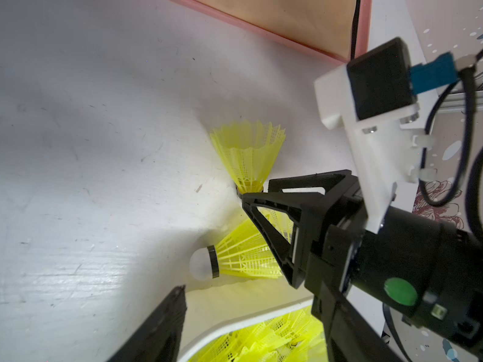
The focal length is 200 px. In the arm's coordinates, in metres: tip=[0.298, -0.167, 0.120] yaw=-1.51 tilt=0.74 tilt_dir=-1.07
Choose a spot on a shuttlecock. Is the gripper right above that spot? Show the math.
Shuttlecock: pixel (241, 256)
Where the gripper would land: (178, 224)
Error right in the picture: about 0.041 m
Error up in the picture: about -0.028 m
Picture right, in the arm's axes = (cos(yaw), sin(yaw)) = (cos(-1.51), sin(-1.51)) = (0.061, -0.998)
Picture up, in the arm's axes = (-sin(yaw), cos(yaw)) = (0.998, 0.061)
Move = error right * picture right + error up * picture up = 0.041 * (0.061, -0.998) + (-0.028) * (0.998, 0.061) = (-0.025, -0.043) m
New position = tip + move = (0.298, -0.167) + (-0.025, -0.043) = (0.273, -0.210) m
Distance to move = sqrt((-0.025)^2 + (-0.043)^2) = 0.050 m
Lined up (within 0.02 m)? 0.050 >= 0.02, so no
